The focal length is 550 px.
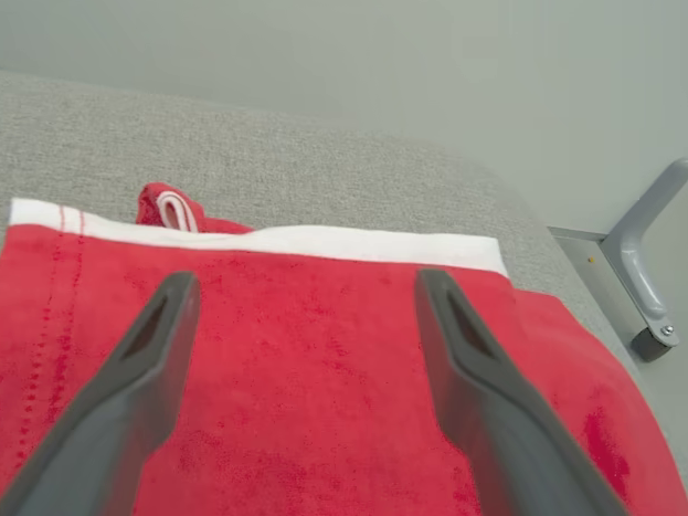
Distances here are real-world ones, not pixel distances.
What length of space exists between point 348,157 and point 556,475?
0.870 ft

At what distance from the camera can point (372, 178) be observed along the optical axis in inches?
12.29

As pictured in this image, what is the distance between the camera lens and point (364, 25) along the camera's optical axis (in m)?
0.541

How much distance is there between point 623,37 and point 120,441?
66.9cm

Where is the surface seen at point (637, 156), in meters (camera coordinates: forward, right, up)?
(0.724, 0.370, 0.129)

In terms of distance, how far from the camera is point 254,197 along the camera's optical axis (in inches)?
10.17

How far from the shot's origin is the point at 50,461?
6.6cm

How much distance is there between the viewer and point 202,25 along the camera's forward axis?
0.512 metres

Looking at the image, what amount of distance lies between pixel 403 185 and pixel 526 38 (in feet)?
1.167

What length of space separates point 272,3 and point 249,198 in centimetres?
33.4

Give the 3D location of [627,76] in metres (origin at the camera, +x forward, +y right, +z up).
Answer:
(0.633, 0.315, 0.202)

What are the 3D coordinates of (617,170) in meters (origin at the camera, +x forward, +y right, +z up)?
(0.738, 0.351, 0.113)

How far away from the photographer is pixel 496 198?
347mm

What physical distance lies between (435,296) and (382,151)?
0.248 meters

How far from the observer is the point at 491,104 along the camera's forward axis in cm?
63.2

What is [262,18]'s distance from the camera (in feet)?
1.699

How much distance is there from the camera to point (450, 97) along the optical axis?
615mm

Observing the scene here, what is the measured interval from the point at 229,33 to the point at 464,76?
0.255m
